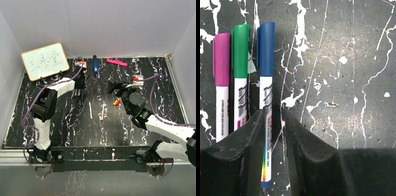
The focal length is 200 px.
Is the closest approach of the TCP's axis to the purple pen at (221, 54) within 4 cm? Write 1 for yes and 0 for no.
=> 0
How far left or right should I steer the arm to line up with the green pen at (240, 49)? Reply in plain English.
=> Should be 2.7 cm to the left.
Would the gripper still be short of the purple pen at (221, 54) after advancing 8 cm in the direction it points? Write 1 for yes and 0 for no.
=> 0
How far from the camera would you say the blue pen at (265, 49) is? Reply in plain English.
=> The camera is 14.9 cm from the blue pen at (265, 49).
Moving forward 5 cm along where it's aimed, does the hand stay short of the green pen at (240, 49)? Write 1 for yes and 0 for no.
=> 0
Are you pointing at the blue pen at (265, 49) closely enough that the miss is under 2 cm? Write 1 for yes and 0 for no.
=> 0
